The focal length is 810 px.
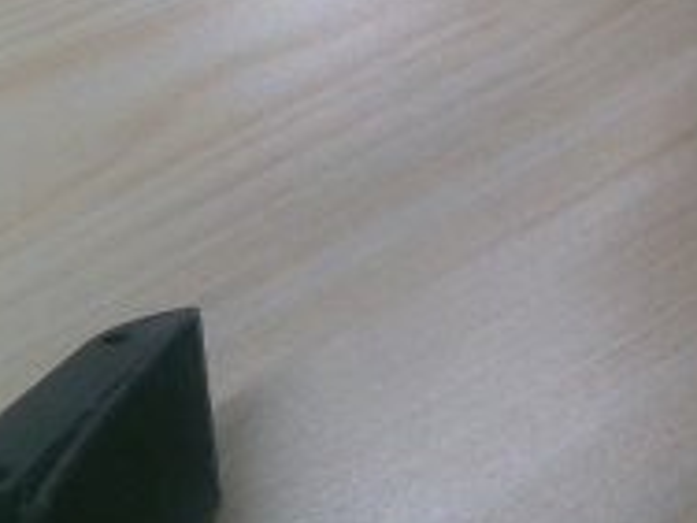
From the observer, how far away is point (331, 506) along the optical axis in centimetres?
10.7

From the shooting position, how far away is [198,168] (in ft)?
0.45

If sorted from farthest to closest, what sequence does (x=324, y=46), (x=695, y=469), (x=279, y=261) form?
(x=324, y=46)
(x=279, y=261)
(x=695, y=469)

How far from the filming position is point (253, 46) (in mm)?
150

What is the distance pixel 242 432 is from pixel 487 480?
34 mm

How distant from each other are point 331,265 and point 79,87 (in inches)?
2.32

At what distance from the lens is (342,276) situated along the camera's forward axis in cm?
12.4

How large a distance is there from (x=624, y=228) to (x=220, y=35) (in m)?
0.08

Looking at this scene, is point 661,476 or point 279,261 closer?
point 661,476

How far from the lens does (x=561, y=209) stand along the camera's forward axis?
4.97 inches

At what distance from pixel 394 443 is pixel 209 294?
1.45 inches

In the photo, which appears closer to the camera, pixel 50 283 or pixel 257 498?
pixel 257 498

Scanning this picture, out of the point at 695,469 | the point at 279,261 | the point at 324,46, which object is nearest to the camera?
the point at 695,469

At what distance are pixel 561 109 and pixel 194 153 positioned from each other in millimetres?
62

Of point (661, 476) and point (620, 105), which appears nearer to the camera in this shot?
point (661, 476)

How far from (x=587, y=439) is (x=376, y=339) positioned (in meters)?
0.03

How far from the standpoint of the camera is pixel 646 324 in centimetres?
11.4

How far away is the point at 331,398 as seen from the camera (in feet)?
0.38

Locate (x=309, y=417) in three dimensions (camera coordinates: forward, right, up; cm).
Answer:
(11.3, -0.5, -2.2)

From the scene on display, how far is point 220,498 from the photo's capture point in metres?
0.11

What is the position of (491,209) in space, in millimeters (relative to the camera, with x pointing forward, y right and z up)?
(128, 23, 8)

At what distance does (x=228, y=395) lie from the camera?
117 mm

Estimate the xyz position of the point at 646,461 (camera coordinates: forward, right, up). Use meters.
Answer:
(0.104, 0.041, -0.027)
